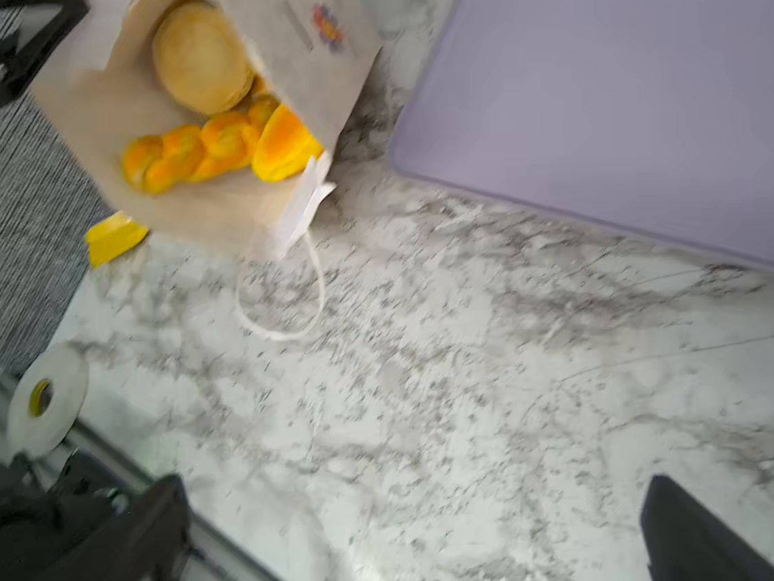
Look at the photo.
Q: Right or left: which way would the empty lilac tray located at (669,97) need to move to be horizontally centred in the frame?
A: left
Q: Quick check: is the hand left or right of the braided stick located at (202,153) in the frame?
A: right
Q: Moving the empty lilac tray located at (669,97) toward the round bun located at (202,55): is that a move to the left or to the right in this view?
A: left
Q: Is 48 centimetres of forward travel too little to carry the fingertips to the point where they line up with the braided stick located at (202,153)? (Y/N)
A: N
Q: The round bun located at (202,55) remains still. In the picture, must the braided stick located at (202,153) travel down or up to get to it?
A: up
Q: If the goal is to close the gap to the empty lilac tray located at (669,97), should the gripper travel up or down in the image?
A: up
